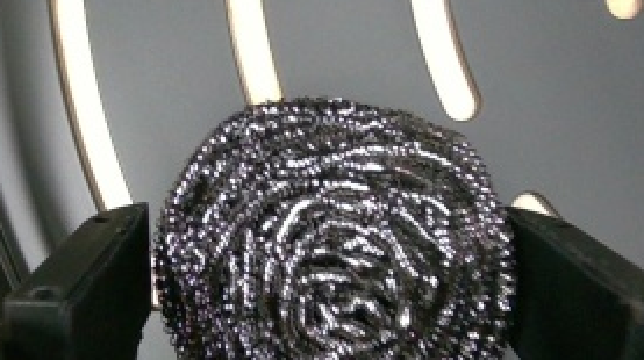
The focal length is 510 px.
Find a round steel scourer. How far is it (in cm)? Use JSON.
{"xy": [335, 261], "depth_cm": 7.3}
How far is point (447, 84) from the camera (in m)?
0.11
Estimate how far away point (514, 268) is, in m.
0.08
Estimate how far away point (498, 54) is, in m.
0.11
